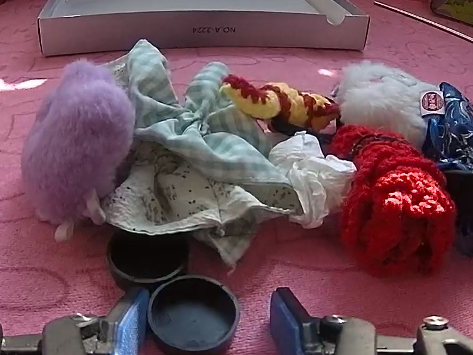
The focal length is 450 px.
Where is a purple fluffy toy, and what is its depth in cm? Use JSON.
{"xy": [77, 145], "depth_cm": 17.2}
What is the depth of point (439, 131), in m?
0.207
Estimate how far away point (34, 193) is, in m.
0.185
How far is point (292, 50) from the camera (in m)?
0.382
